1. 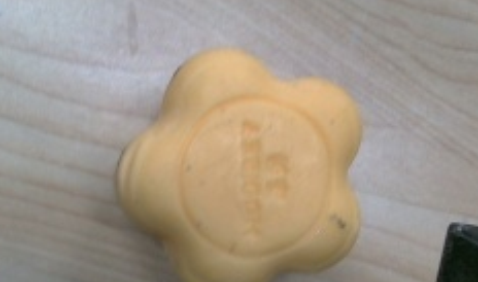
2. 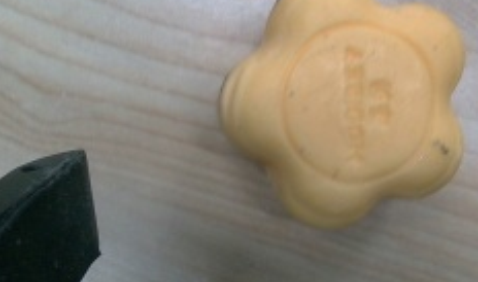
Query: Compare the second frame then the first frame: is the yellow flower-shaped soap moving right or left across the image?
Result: Left.
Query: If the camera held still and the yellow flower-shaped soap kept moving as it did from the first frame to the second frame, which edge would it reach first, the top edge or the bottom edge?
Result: The top edge.
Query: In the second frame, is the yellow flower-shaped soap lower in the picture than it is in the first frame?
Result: No.
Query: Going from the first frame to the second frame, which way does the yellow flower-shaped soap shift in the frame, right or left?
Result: Right.
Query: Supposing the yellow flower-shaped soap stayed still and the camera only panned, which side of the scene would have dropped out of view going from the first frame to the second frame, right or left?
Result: Right.
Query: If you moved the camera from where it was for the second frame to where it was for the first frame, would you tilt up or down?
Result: Up.
